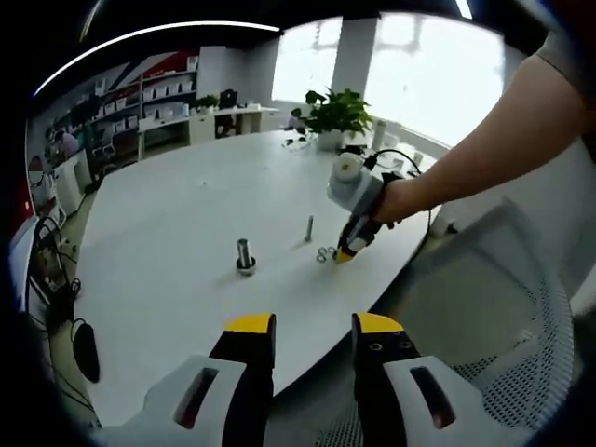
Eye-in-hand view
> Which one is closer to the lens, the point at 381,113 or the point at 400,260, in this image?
point at 400,260
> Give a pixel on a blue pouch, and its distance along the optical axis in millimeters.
No blue pouch in view.
